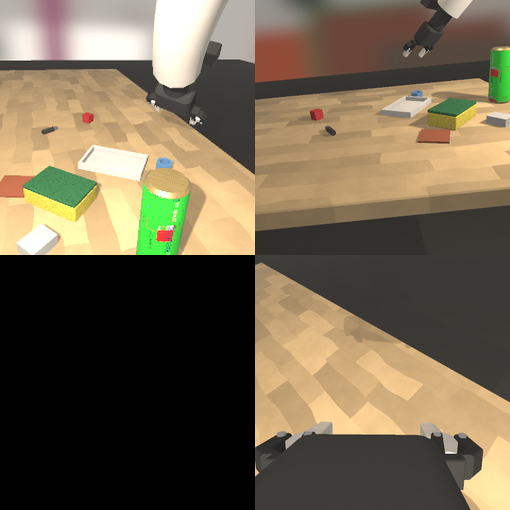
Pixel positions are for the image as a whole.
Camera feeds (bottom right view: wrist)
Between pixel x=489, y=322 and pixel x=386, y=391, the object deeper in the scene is pixel x=489, y=322.
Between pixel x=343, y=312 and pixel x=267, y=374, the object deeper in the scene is pixel x=343, y=312.
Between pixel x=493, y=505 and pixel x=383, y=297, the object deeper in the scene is pixel x=383, y=297.
